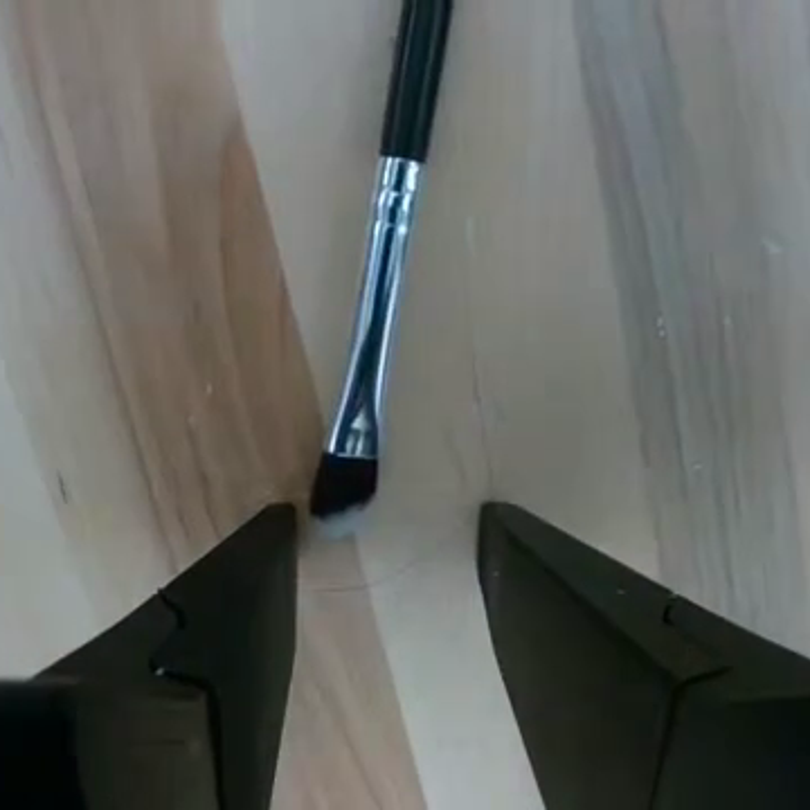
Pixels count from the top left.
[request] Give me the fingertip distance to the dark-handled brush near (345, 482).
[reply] 1.3 cm.
